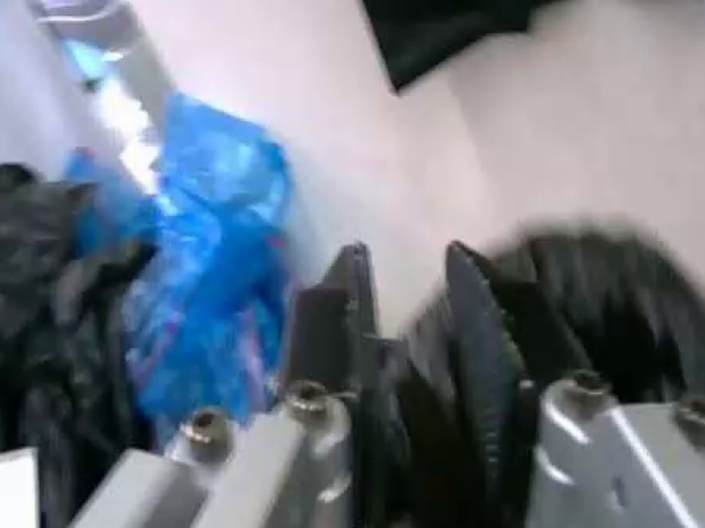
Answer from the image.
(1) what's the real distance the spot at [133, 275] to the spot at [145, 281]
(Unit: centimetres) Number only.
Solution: 9.0
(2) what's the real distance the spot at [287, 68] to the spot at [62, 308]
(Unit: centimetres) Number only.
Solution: 43.5
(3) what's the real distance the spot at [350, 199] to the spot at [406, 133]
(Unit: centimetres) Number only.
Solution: 13.9
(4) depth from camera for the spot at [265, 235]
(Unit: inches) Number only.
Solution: 29.0
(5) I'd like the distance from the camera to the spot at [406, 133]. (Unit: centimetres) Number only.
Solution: 58.7
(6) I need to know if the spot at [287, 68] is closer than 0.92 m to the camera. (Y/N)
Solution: Y
